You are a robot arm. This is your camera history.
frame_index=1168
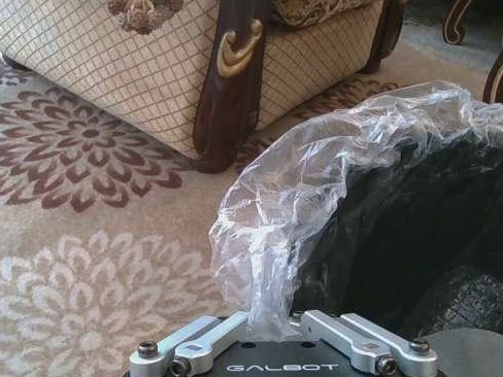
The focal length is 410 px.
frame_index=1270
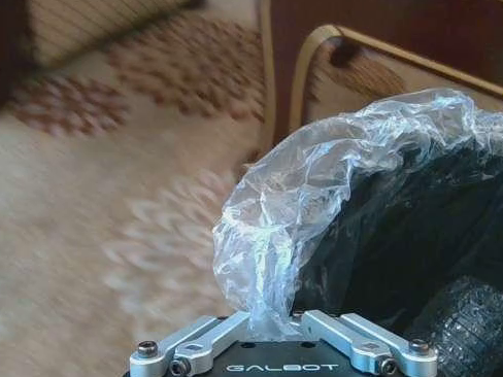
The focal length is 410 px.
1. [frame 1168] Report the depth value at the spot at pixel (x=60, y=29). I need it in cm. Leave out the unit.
93.5
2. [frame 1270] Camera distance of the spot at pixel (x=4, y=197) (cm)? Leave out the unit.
62.3
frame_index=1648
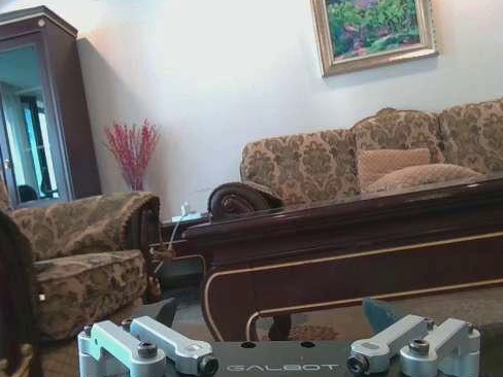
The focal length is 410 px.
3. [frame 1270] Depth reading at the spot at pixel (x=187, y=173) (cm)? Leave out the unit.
75.6
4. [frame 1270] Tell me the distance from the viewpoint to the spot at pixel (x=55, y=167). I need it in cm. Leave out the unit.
69.4
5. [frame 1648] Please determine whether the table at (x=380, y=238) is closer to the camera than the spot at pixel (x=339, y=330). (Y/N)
Y.
